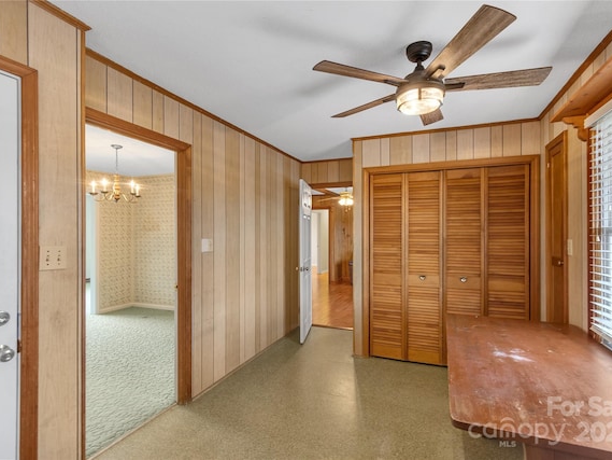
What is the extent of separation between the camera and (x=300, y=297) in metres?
3.88

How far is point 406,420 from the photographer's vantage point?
7.27 ft

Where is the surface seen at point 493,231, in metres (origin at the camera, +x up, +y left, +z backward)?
(-0.01, -1.84, -2.91)

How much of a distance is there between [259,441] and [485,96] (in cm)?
295

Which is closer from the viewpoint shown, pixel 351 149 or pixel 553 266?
pixel 553 266

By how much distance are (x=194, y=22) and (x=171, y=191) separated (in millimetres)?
4564

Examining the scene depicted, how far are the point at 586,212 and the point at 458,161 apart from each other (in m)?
1.37

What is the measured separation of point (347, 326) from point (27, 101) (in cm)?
412

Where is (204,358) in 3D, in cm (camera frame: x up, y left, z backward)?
(-111, 87, -264)

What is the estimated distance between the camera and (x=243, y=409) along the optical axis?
7.80 feet

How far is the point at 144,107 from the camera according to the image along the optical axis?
2128 mm

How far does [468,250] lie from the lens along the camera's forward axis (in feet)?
9.80

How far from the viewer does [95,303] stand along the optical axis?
514 cm

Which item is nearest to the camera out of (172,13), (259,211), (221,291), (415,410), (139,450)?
(172,13)

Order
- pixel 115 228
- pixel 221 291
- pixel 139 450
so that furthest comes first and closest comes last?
1. pixel 115 228
2. pixel 221 291
3. pixel 139 450

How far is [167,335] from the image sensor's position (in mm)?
4116

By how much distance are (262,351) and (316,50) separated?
3077mm

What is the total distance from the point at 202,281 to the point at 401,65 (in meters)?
2.22

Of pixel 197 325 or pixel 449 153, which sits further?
pixel 449 153

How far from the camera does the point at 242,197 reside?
319cm

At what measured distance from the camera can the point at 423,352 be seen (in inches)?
124

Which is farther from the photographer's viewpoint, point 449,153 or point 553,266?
point 449,153

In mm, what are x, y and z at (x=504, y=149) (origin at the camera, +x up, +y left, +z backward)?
(772, -1909, -2846)
